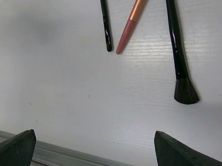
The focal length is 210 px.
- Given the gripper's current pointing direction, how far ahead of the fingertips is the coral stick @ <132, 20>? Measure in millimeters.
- 189 mm
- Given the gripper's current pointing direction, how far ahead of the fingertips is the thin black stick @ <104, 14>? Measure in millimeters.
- 217 mm
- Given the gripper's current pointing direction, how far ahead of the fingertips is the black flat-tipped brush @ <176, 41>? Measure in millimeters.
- 145 mm
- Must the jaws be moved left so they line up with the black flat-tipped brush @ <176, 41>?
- No
